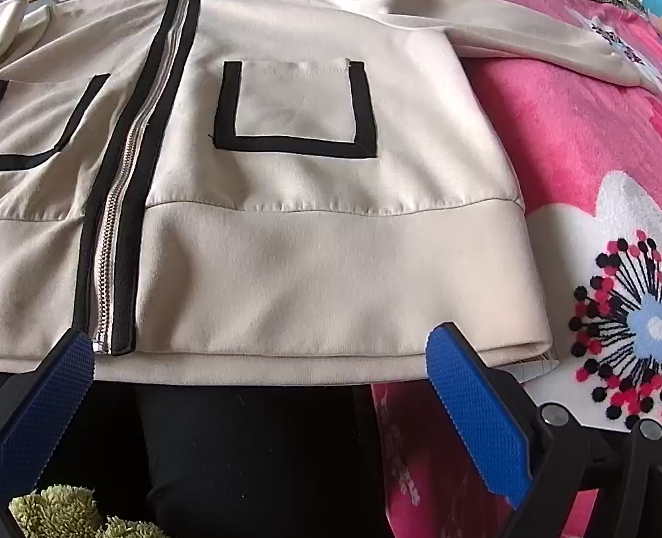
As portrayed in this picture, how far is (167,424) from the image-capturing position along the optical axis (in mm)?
217

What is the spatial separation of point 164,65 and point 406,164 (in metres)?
0.221

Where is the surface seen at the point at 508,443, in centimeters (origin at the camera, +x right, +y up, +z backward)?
(3.8, -3.7, -7.4)

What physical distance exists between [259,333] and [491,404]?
5.10 inches

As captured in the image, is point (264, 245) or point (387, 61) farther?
point (387, 61)

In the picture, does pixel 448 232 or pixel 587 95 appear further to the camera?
pixel 587 95

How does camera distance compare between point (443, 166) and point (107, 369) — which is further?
point (443, 166)

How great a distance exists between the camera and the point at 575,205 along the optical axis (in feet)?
0.850

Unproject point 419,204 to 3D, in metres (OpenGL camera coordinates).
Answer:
(0.054, 0.037, -0.239)

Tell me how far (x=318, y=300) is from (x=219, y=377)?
0.203 feet

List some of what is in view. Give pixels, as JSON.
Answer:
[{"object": "pink flowered plush bed blanket", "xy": [625, 192]}]

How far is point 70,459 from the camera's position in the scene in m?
0.209

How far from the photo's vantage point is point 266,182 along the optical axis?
0.242 m

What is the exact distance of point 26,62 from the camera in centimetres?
26.9

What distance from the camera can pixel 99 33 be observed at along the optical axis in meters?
0.312

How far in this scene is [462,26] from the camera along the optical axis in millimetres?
347

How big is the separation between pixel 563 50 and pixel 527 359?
0.381 meters

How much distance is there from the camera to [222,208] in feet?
0.733
